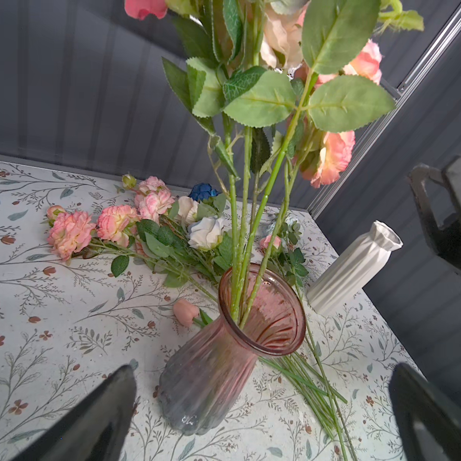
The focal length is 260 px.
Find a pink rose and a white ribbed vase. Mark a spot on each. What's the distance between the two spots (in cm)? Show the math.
Pink rose: pixel (68, 237), depth ≈ 37.7 cm
White ribbed vase: pixel (366, 255), depth ≈ 53.4 cm
Difference in the image plane ≈ 49.9 cm
Depth difference = 53.4 - 37.7 = 15.7 cm
Distance = √(difference in the image plane² + depth difference²) = √(49.9² + 15.7²) = 52.3 cm
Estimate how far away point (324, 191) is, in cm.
101.2
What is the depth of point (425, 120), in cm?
76.6
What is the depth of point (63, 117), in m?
0.50
